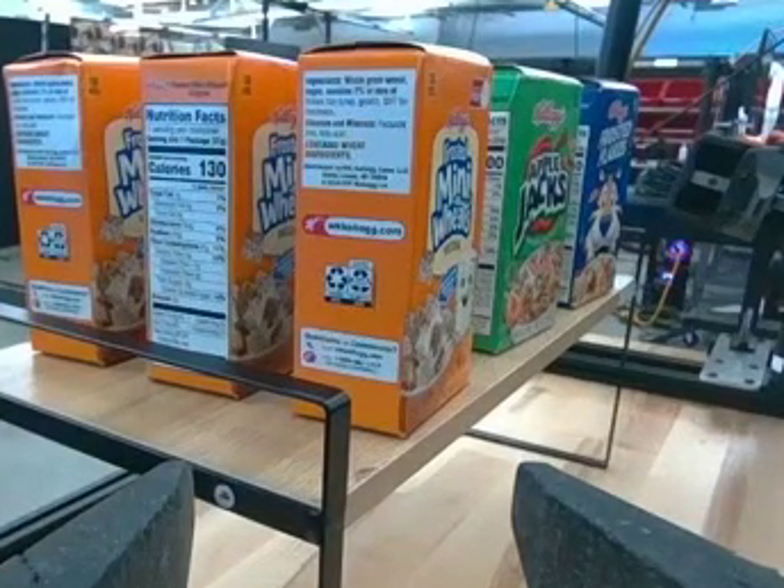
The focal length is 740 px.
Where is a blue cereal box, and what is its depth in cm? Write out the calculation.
Pixel: (609, 96)
Edge pixels: (586, 301), (612, 82)
Size in pixels = √((612 − 586)² + (301 − 82)²) = 221 px
Actual size ≈ 12.1 cm
Depth = focal length × actual size / size in pixels = 740 × 12.1 / 221 = 40.5 cm
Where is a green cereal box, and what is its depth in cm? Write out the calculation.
Pixel: (534, 94)
Edge pixels: (513, 342), (538, 72)
Size in pixels = √((538 − 513)² + (342 − 72)²) = 271 px
Actual size ≈ 12.1 cm
Depth = focal length × actual size / size in pixels = 740 × 12.1 / 271 = 33.0 cm
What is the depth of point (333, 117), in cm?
22.4
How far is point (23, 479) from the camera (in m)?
2.31
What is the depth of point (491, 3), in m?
4.91
